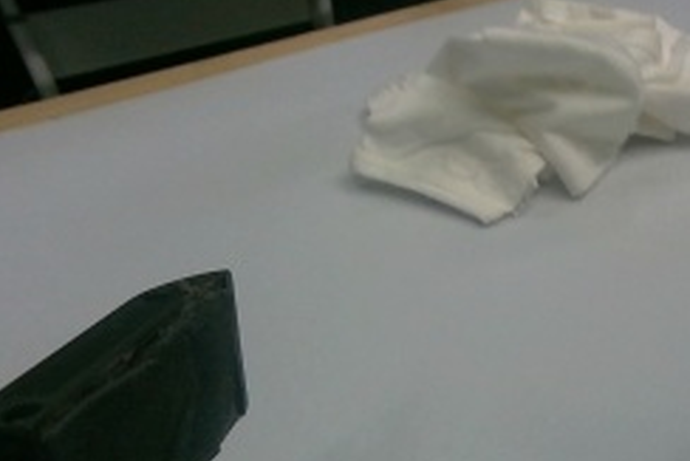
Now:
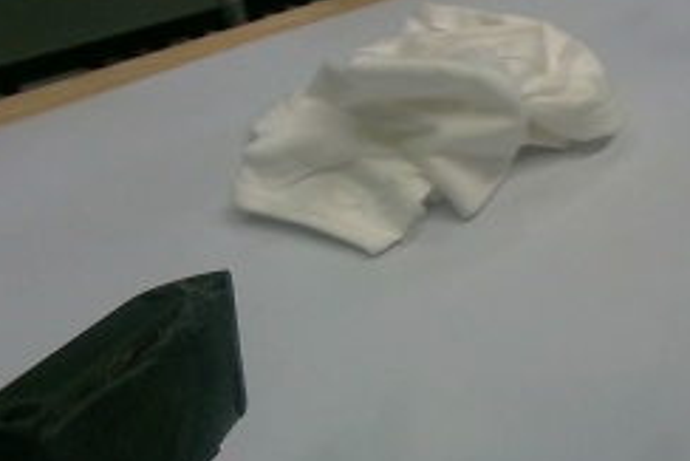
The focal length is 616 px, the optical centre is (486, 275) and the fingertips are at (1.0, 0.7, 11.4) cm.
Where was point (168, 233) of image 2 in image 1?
[288, 195]
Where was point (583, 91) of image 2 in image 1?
out of view
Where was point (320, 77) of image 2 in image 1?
[443, 54]
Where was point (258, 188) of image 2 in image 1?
[377, 156]
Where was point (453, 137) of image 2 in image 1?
[569, 115]
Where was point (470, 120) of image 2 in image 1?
[588, 99]
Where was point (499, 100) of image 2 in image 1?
[619, 80]
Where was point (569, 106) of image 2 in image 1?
[683, 95]
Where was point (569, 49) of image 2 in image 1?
[683, 43]
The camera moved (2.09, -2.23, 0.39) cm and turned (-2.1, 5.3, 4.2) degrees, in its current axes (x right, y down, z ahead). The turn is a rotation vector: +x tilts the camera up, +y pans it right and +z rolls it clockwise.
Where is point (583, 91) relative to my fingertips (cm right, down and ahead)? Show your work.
Same point in image 1: out of view, so can't triangulate
Depth ≈ 30.4 cm
Right of the camera = (x − centre x) × depth / focal length = (583 − 486) × 30.4 / 616 = 4.8 cm
Down from the camera = (y − centre y) × depth / focal length = (91 − 275) × 30.4 / 616 = -9.1 cm
From the fingertips = (right, down, depth) − fingertips = (4.8, -9.1, 30.4) − (1.0, 0.7, 11.4) = (3.8, -9.8, 19.0) cm
Would closing now pinch that exact spot? no
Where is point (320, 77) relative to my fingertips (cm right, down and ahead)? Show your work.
Same point in image 1: (443, 54)
Lens distortion: small
With the camera's turn undone = (443, 54) rotated by (2.1, -5.3, -4.2) degrees = (367, 31)
Shift in x = 367 − 320 = 47 px
Pixels from centre = 367 − 486 = -119 px
Depth = (focal length × move right − pixels from centre × move ahead) / shift = (616 × 2.09 − (-119) × 0.39) / 47 = (1287.44 − (-46.41)) / 47 = 1333.85 / 47 = 28.4 cm
Right of the camera = (x − centre x) × depth / focal length = (320 − 486) × 28.4 / 616 = -7.7 cm
Down from the camera = (y − centre y) × depth / focal length = (77 − 275) × 28.4 / 616 = -9.1 cm
From the fingertips = (right, down, depth) − fingertips = (-7.7, -9.1, 28.4) − (1.0, 0.7, 11.4) = (-8.7, -9.8, 17.0) cm
Would closing now pinch that exact spot? no
